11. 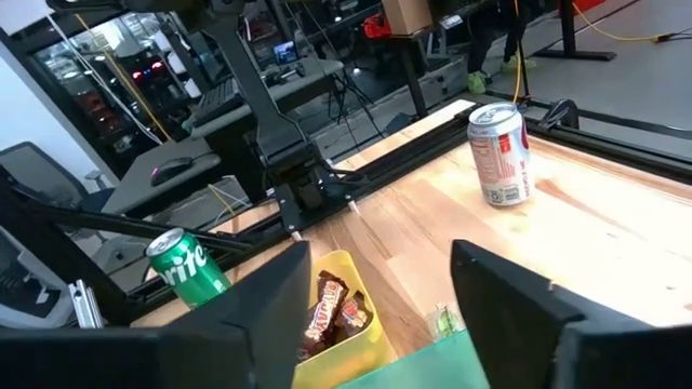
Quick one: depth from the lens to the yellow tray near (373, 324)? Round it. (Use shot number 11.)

Around 31 centimetres

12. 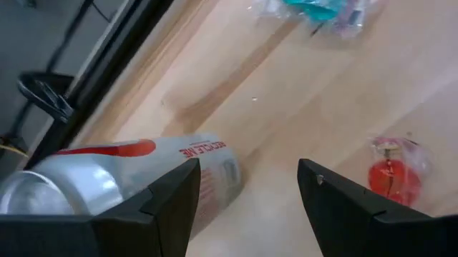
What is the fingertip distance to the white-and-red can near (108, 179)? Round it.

Around 6 centimetres

